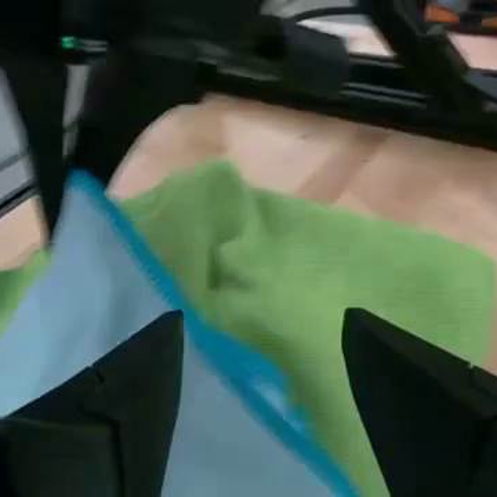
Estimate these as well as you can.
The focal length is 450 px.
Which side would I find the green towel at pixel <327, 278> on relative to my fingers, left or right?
right
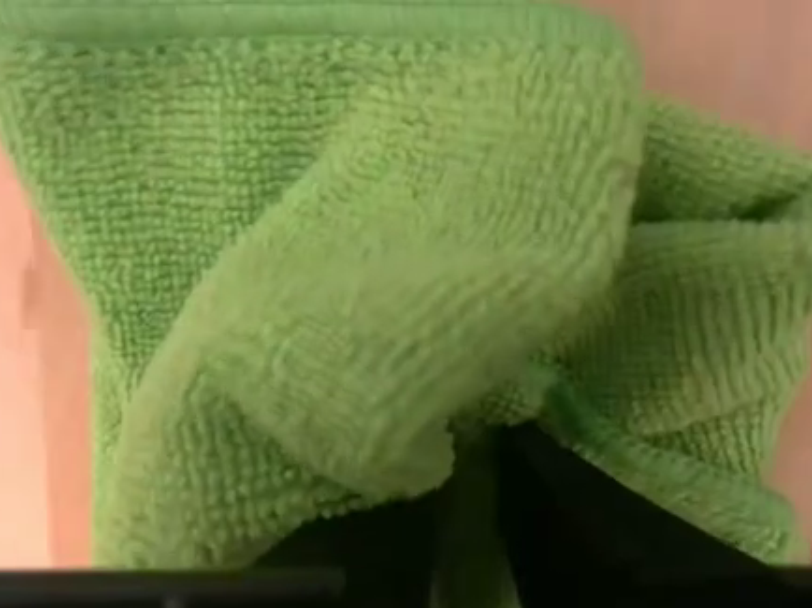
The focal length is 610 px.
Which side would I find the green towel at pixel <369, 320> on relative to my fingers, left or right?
left
